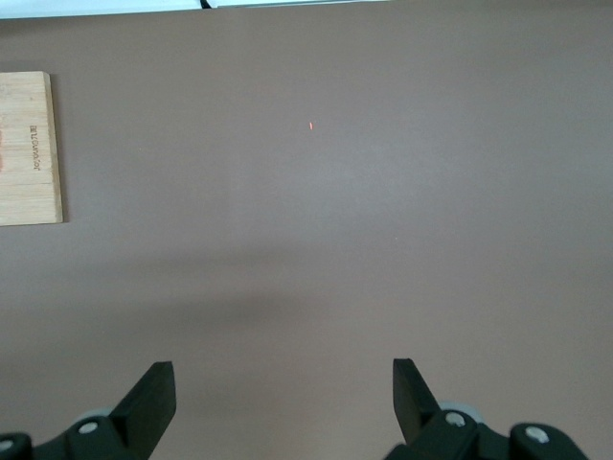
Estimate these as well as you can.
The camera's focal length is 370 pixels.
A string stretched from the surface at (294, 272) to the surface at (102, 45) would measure 0.479 metres.
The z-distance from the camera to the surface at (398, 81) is 0.596 metres.
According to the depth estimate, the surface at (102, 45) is 0.589 metres from the camera.
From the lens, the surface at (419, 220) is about 0.611 metres away.
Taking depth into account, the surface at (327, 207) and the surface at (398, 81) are 0.233 metres apart.
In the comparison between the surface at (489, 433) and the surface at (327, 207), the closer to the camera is the surface at (489, 433).
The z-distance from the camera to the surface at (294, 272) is 0.615 metres.
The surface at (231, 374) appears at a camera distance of 0.625 metres.
